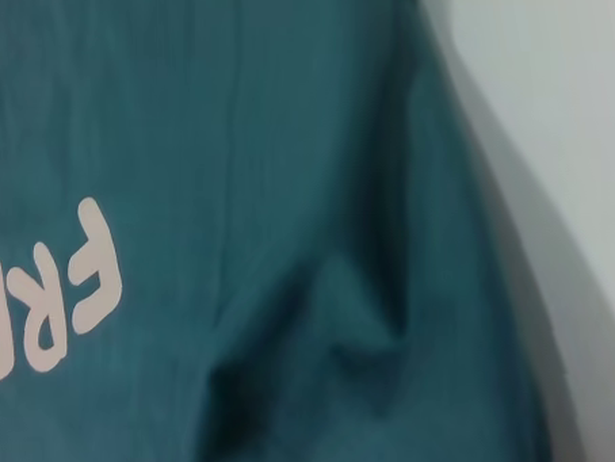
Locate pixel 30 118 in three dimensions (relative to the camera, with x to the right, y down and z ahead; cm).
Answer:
(-11.9, -4.8, 35.3)

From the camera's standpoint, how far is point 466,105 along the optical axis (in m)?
0.219

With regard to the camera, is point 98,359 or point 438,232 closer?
point 438,232

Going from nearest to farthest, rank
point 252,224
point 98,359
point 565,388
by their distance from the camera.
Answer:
1. point 565,388
2. point 252,224
3. point 98,359

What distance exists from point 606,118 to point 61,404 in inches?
9.09

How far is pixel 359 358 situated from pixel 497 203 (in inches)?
2.23

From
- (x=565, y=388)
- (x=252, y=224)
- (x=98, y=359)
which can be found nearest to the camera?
(x=565, y=388)

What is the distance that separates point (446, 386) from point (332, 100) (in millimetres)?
84

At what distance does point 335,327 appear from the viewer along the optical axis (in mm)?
231

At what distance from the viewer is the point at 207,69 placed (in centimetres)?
28.3

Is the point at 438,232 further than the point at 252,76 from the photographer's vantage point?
No

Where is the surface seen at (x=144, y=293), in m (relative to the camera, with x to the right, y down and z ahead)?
(-0.059, 0.022, 0.296)

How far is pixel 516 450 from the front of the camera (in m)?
0.195

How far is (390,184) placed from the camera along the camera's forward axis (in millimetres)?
220

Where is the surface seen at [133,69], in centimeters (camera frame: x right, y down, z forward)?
(-6.6, -6.1, 31.0)

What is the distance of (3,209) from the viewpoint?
1.190 feet

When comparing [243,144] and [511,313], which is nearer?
[511,313]

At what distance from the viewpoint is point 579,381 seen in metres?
0.195

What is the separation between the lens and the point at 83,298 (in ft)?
1.052

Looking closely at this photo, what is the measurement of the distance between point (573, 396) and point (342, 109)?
0.095 meters

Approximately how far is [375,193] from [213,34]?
0.098 metres

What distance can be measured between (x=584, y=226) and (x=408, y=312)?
0.161 feet

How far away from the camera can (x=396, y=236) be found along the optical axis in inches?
8.66
